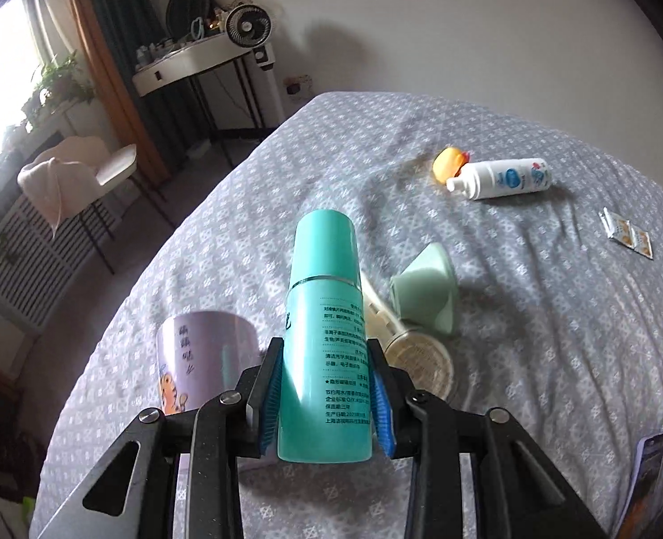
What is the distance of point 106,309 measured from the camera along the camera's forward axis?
0.781 m

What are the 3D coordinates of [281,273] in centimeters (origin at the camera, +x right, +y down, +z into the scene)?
(-4.3, 0.4, 23.7)

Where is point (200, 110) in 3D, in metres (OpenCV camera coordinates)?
(-0.693, -0.856, 1.173)

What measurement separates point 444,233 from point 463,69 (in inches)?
36.55

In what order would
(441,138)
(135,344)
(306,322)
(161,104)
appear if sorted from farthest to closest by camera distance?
(161,104) → (441,138) → (135,344) → (306,322)

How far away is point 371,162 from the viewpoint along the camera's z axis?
31.1 centimetres

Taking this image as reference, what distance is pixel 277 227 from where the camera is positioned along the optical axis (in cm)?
27.4

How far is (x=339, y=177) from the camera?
30.6 centimetres

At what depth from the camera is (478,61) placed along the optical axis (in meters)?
0.663

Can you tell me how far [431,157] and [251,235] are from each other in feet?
0.749

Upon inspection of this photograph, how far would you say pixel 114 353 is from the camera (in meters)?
0.213

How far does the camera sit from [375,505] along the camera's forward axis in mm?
119

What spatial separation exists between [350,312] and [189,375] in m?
0.092

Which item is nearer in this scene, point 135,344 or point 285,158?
point 135,344

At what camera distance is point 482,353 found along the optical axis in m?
0.168

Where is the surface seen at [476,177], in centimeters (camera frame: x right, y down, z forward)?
(14.4, -9.1, 23.5)

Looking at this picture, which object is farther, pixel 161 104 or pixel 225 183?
pixel 161 104

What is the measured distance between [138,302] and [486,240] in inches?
14.27

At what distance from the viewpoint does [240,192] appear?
330mm

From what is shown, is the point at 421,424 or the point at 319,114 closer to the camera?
the point at 421,424

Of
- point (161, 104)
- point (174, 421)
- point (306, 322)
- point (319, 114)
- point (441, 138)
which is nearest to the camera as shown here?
point (174, 421)

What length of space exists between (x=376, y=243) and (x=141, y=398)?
0.832 feet

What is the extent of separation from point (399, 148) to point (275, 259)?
0.701 feet
